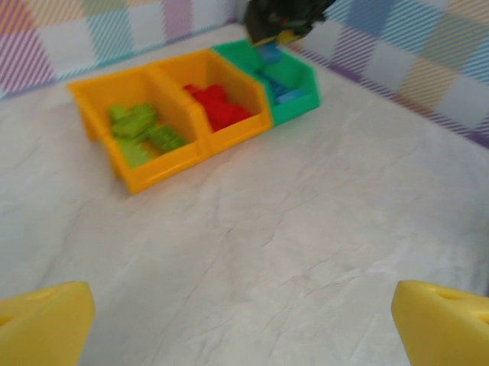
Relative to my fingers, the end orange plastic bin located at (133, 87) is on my left.
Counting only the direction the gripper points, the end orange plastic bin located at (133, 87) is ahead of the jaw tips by sixteen inches.
